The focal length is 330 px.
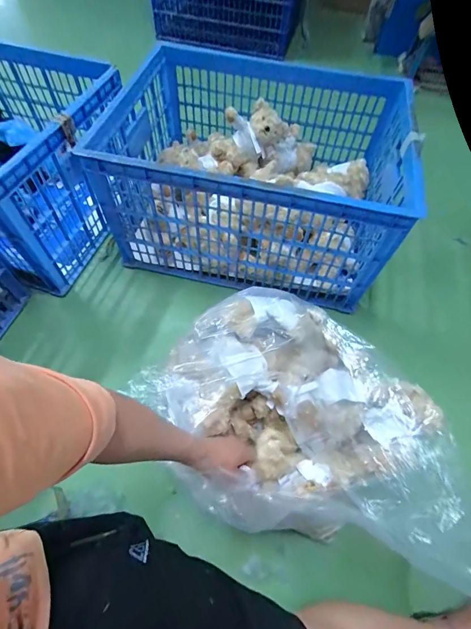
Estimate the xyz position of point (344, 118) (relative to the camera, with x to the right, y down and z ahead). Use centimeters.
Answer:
(37.6, -67.7, 114.4)

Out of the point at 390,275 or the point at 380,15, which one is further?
the point at 380,15

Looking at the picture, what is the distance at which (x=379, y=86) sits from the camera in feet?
3.426

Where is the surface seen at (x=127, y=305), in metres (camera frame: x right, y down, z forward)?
(-0.359, -0.029, 1.097)

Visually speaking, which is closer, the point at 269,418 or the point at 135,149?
the point at 269,418

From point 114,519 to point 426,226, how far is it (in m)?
1.402

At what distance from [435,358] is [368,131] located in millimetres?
859

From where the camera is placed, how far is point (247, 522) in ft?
1.658

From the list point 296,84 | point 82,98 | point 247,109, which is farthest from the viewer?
point 247,109

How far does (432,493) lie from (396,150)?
3.014ft

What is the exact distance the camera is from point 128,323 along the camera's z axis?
1064mm

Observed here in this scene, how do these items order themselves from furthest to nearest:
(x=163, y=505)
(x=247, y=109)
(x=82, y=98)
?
(x=247, y=109) → (x=82, y=98) → (x=163, y=505)

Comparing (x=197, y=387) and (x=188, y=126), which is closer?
(x=197, y=387)

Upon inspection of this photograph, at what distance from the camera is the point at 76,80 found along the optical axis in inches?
42.90

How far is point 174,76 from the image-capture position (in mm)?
1135

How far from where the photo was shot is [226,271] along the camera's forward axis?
1.093 m

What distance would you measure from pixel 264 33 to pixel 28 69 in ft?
5.226

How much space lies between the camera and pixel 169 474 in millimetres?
844

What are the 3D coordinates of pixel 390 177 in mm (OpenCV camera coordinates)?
(475, -419, 1016)

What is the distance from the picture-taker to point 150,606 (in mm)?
411

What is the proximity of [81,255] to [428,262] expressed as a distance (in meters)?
1.297

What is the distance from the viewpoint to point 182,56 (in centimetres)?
108.8

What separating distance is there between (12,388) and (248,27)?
2.558 meters
